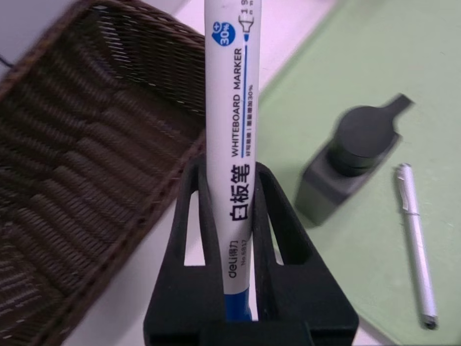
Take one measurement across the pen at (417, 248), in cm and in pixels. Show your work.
Physical span ≈ 14.0 cm
Opposite edges: (403, 163), (431, 328)
Span in pixels = √((431 − 403)² + (328 − 163)²) = 167 px
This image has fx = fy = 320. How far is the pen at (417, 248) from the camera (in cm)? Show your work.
Depth = focal length × physical span ÷ span in pixels = 320 × 14.0 ÷ 167 = 26.8 cm
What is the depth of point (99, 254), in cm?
32.0
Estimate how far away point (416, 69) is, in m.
0.318
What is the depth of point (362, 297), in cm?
26.8
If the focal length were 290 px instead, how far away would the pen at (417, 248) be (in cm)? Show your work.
Depth = focal length × physical span ÷ span in pixels = 290 × 14.0 ÷ 167 = 24.3 cm
